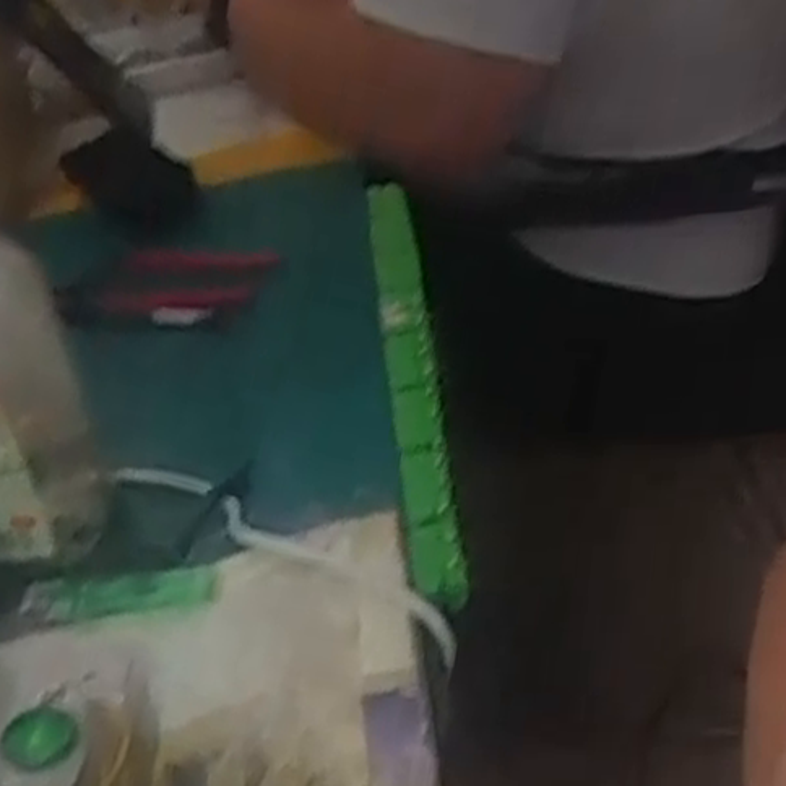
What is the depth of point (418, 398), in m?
0.616
